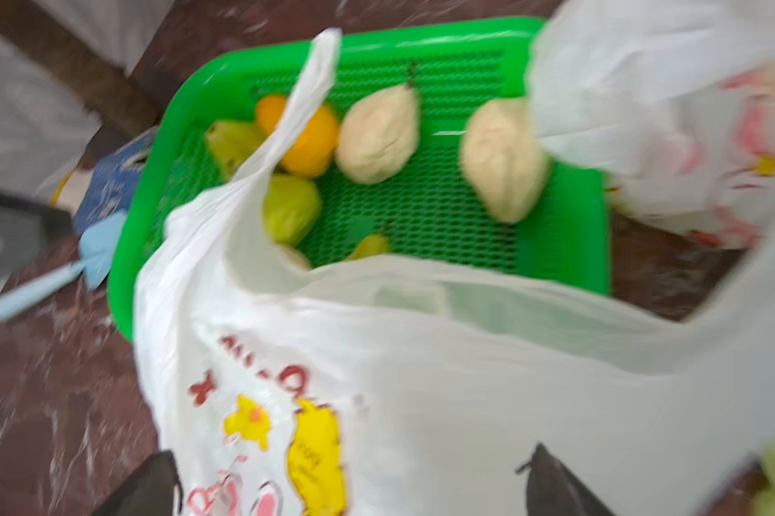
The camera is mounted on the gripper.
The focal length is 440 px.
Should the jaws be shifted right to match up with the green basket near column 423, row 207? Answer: Yep
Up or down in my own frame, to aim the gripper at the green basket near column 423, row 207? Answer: down
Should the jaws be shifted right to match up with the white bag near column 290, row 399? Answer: Nope
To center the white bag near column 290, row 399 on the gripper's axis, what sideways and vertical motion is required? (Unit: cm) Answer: left: 2.7 / down: 6.8
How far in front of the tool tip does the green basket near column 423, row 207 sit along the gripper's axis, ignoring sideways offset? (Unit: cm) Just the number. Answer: 30.3
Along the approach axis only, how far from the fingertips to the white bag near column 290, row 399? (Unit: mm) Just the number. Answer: 82
